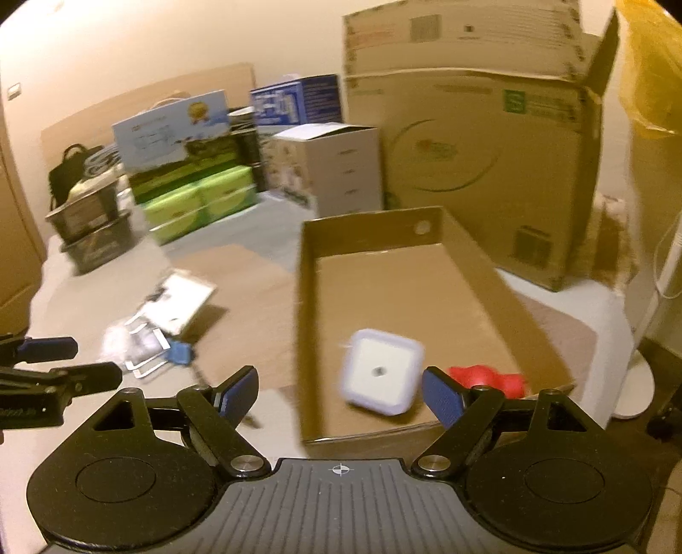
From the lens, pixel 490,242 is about 41.7 cm away.
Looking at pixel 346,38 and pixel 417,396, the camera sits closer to pixel 417,396.
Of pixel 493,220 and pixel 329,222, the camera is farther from pixel 329,222.
